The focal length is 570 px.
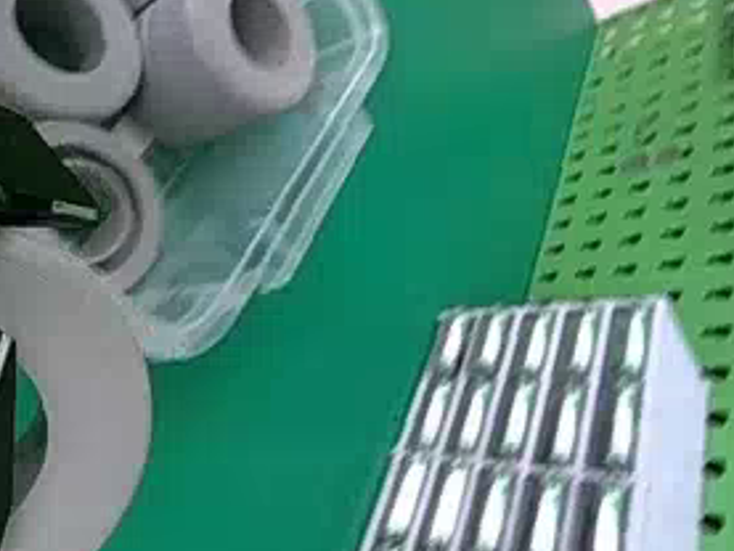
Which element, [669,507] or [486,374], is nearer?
[669,507]

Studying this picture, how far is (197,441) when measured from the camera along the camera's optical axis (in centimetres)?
39.3

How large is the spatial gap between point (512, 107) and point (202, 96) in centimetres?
60.3

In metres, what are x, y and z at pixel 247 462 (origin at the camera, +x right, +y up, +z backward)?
(-0.090, -0.141, -0.424)

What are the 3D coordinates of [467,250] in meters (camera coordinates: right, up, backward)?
(0.119, 0.030, -0.696)

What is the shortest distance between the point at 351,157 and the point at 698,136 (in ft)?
2.188

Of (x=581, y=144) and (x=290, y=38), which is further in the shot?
(x=581, y=144)

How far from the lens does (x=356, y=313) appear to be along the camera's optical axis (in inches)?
21.12

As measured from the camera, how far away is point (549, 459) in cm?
45.7

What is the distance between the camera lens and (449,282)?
0.659 m

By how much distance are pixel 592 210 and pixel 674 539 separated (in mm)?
489

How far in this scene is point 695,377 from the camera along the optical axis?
54.7 cm

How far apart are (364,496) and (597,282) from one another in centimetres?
41.7

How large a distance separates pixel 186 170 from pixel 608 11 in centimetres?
135.7

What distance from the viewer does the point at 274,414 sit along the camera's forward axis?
1.470ft

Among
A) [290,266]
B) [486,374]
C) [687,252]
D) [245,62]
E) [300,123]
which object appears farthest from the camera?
[687,252]

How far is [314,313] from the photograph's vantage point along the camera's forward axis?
495 mm

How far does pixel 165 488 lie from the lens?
371 mm

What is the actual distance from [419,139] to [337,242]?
194 mm

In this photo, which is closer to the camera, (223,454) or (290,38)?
(290,38)

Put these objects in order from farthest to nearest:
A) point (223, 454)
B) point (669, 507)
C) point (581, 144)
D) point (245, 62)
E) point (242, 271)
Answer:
1. point (581, 144)
2. point (669, 507)
3. point (223, 454)
4. point (245, 62)
5. point (242, 271)

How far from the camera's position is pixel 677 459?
478mm

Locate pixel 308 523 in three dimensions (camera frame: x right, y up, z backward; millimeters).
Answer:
(-48, -202, -463)
